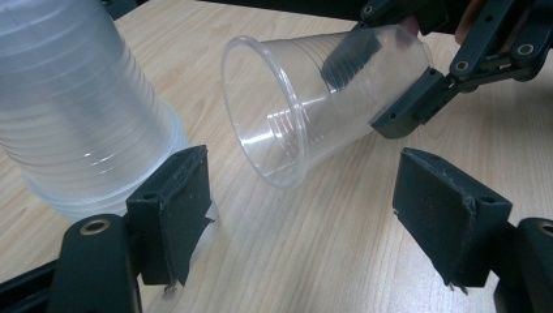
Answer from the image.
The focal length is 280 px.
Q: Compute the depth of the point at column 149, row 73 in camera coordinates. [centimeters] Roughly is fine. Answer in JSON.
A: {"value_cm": 34}
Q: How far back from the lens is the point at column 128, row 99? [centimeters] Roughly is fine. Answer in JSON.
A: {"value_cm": 11}
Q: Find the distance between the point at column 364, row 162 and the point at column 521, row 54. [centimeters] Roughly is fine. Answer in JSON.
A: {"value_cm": 13}
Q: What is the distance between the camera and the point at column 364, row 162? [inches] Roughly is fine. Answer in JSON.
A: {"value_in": 9}
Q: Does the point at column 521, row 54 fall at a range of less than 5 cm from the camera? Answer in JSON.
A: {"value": false}
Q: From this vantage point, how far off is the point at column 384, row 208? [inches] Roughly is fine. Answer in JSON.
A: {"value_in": 8}
